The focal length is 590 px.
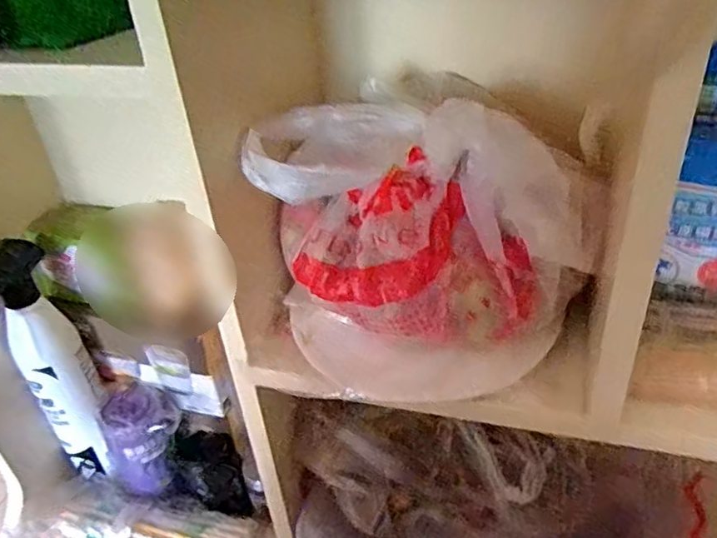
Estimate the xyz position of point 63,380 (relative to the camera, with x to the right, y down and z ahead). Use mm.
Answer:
(-297, 112, 617)

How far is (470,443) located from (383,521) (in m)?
0.087

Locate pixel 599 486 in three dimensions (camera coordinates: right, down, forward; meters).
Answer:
(0.200, 0.181, 0.477)

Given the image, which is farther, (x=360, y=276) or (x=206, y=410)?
(x=206, y=410)

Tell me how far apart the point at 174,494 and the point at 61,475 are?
0.136 m

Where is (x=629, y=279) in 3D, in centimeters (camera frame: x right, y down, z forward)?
(13.8, 0.5, 29.1)

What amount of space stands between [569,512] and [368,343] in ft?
0.795

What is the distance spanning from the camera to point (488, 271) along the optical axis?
0.355 meters

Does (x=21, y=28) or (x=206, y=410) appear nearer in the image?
(x=21, y=28)

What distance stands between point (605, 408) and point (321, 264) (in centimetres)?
19.3

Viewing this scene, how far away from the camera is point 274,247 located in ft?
1.395

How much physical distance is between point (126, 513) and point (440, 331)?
464 millimetres

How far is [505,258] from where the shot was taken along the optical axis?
1.149 feet

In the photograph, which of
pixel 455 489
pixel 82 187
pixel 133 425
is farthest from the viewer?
pixel 82 187

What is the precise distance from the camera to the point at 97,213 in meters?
0.644

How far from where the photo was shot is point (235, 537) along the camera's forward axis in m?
0.616

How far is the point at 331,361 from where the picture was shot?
15.85 inches

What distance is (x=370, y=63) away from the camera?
48.3 centimetres

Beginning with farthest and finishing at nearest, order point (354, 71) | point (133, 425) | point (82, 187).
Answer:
point (82, 187), point (133, 425), point (354, 71)

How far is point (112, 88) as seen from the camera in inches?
25.66

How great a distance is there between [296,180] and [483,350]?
0.153 meters

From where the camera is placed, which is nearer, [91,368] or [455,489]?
[455,489]

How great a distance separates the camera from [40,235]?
0.584m
